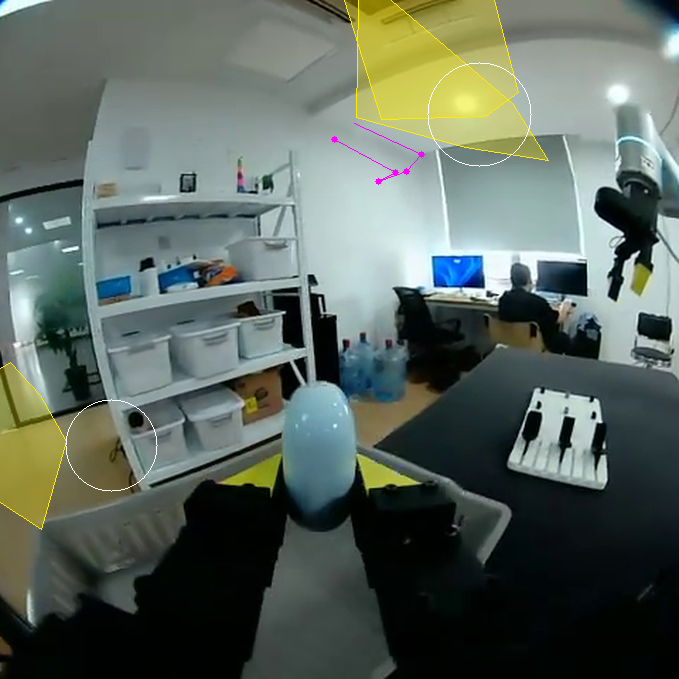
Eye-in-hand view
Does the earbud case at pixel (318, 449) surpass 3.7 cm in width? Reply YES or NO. NO.
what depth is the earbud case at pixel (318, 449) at Roughly 9 cm.
